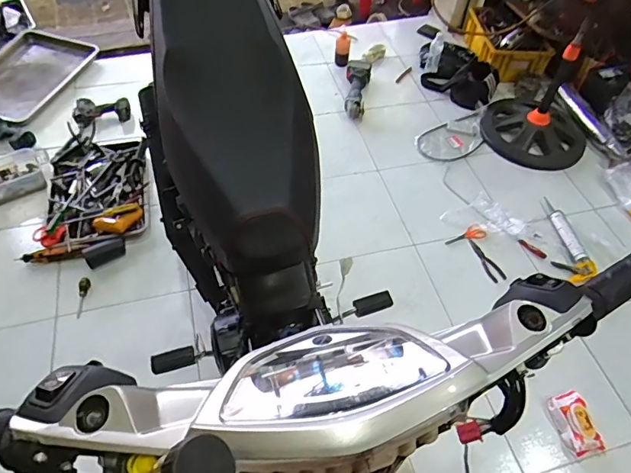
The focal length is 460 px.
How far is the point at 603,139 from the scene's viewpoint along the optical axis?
208.9 cm

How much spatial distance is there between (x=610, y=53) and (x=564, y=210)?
41.77 inches

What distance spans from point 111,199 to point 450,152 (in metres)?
1.462

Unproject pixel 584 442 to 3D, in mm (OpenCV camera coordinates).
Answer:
(770, 587, 1269)

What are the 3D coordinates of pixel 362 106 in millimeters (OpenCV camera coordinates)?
(224, -622, 2176)

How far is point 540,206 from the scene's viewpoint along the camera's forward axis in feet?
6.053

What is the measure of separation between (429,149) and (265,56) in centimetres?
137.1

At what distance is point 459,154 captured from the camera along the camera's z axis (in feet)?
6.936

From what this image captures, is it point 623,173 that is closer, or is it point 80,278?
point 80,278

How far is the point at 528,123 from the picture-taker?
2137mm

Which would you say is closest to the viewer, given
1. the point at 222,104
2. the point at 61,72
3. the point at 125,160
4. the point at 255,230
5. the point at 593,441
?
the point at 255,230

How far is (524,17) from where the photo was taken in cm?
236.7

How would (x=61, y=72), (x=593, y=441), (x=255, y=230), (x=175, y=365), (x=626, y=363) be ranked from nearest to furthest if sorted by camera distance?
(x=255, y=230)
(x=175, y=365)
(x=593, y=441)
(x=626, y=363)
(x=61, y=72)

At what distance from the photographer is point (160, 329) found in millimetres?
1493

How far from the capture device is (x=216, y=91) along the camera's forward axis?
0.857 metres

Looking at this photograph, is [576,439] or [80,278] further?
[80,278]

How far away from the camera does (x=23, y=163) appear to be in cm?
185.9

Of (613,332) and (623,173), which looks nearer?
(613,332)

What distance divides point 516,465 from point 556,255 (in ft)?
2.610

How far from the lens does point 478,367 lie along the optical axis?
310 mm

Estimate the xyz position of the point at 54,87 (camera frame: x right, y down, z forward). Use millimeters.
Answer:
(-1233, -707, 2230)

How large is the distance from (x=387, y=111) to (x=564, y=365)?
53.09 inches

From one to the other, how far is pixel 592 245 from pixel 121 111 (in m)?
2.048
